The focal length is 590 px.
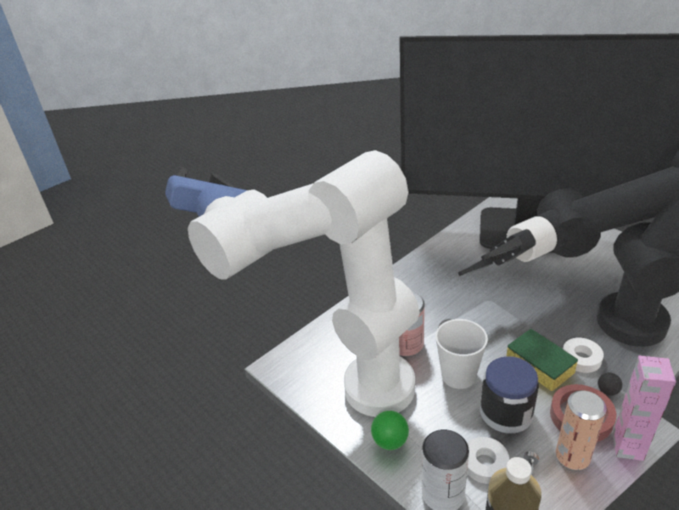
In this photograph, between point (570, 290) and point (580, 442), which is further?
point (570, 290)

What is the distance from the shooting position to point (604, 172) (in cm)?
130.3

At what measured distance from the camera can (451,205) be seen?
280.2 centimetres

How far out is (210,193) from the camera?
0.975 m

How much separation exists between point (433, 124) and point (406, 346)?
0.510 meters

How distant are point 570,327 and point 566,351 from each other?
112 millimetres

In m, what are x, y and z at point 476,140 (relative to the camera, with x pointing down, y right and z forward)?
(-0.255, 0.306, 1.320)

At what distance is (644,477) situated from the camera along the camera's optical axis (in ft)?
5.393

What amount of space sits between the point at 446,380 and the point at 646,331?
38.9 cm

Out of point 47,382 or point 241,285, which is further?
point 241,285

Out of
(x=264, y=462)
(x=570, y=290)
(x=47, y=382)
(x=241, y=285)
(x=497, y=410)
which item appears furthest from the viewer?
(x=241, y=285)

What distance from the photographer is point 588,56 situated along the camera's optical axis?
1.164 m

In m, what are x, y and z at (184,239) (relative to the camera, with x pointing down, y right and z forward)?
(-0.073, -0.720, 2.745)

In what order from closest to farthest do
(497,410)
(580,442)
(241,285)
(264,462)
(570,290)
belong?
(580,442)
(497,410)
(570,290)
(264,462)
(241,285)

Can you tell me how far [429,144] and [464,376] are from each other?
55.8 cm

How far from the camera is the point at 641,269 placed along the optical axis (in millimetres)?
1019

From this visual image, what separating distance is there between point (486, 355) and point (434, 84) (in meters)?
0.577

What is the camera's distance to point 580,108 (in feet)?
4.030

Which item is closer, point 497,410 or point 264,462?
point 497,410

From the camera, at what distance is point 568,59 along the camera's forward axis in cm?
117.5

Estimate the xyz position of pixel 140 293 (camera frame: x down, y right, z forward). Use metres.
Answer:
(0.160, -0.826, 2.452)

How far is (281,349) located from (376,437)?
307mm

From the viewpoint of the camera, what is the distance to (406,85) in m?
1.277
